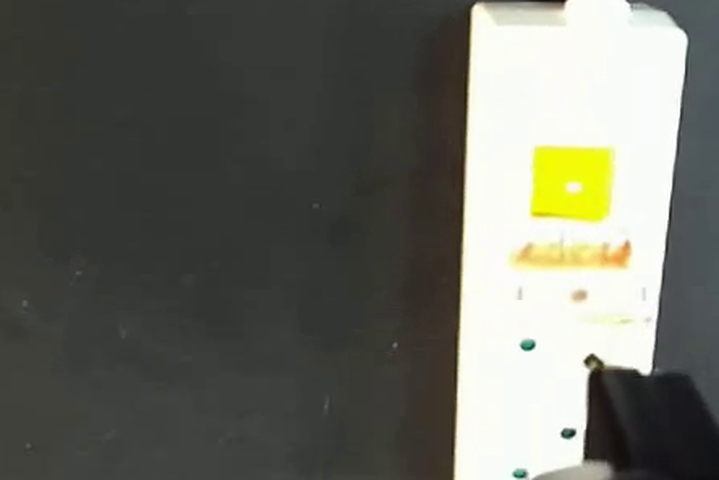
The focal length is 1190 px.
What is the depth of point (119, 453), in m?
0.365
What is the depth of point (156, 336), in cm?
35.0
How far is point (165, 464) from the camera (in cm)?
36.8
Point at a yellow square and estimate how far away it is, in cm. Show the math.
Pixel: (572, 184)
Edge pixels: (532, 182), (612, 185)
Apparent size = √((612 − 532)² + (185 − 182)²) = 80 px
True size ≈ 2.0 cm
Distance = focal length × true size ÷ apparent size = 1190 × 2.0 ÷ 80 = 29.8 cm
